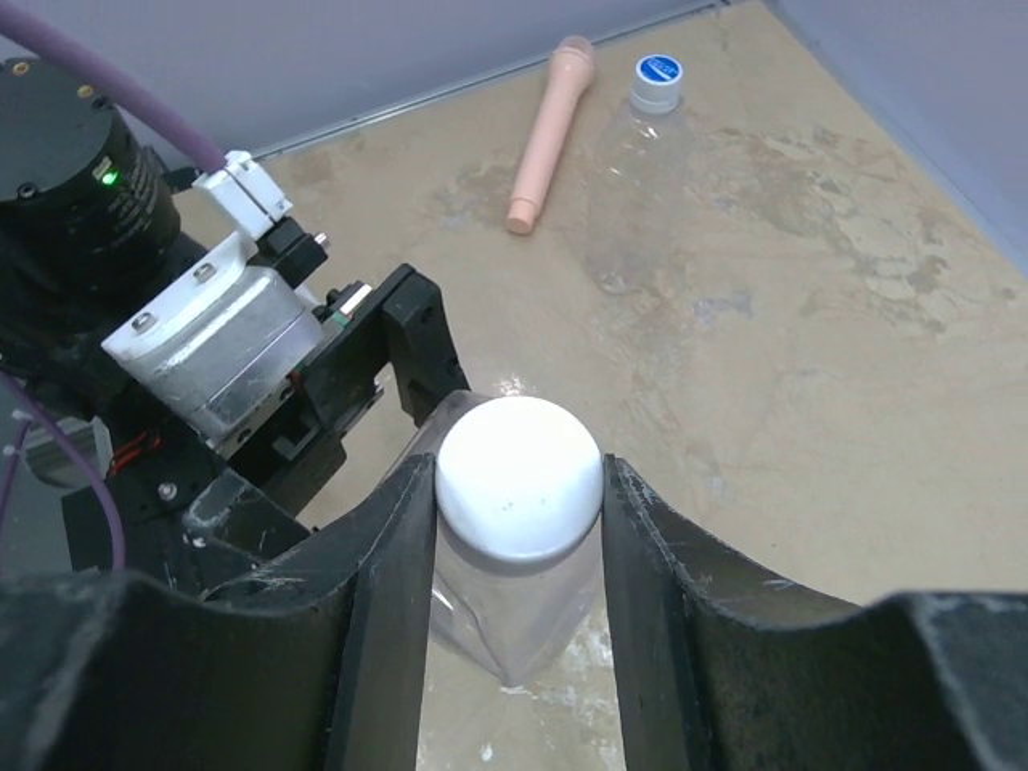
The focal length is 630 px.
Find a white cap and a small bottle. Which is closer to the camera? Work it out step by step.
White cap: pixel (519, 473), depth ~ 13.5 cm
Small bottle: pixel (636, 185), depth ~ 46.6 cm
Compare the depths: 13.5 < 46.6
Closer: white cap
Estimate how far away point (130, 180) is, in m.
0.198
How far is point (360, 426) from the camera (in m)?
0.521
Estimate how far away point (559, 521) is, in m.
0.133
